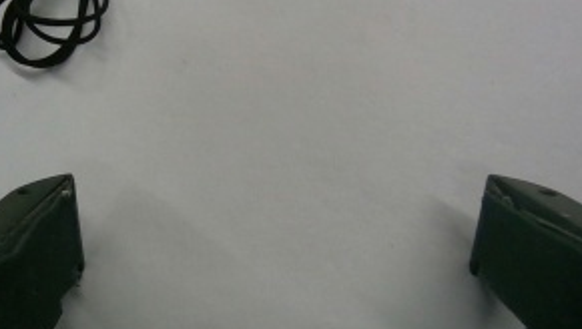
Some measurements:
the spot at (237, 263) distance to camera:
10.2 centimetres
far object the spot at (243, 33) vs the spot at (296, 325):
the spot at (243, 33)
viewer distance to the spot at (147, 285):
9.7 centimetres
spatial distance the spot at (524, 155) to the spot at (237, 263):
7.8 centimetres
measured depth of the spot at (524, 155):
11.9 centimetres
the spot at (285, 15) depth estimate:
12.8 centimetres
depth reading for the spot at (444, 287):
10.6 centimetres
